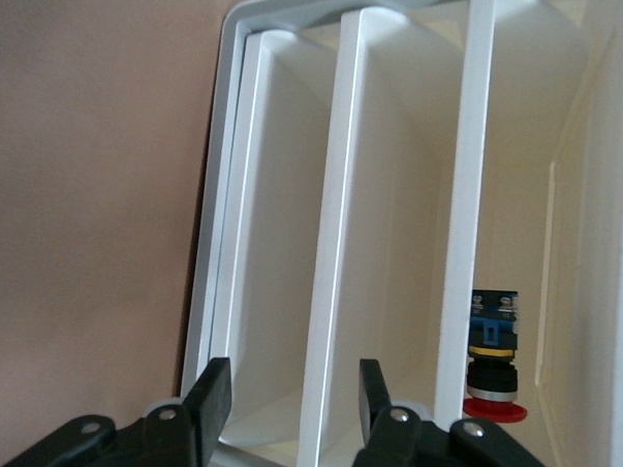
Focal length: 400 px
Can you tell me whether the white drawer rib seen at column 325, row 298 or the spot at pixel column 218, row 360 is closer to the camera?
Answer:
the spot at pixel column 218, row 360
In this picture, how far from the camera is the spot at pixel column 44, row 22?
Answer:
16.1 cm
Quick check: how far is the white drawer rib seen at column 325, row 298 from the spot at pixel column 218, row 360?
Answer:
8.0 cm
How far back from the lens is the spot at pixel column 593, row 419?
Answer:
17.8 cm
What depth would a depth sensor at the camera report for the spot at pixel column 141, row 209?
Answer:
21.0 cm
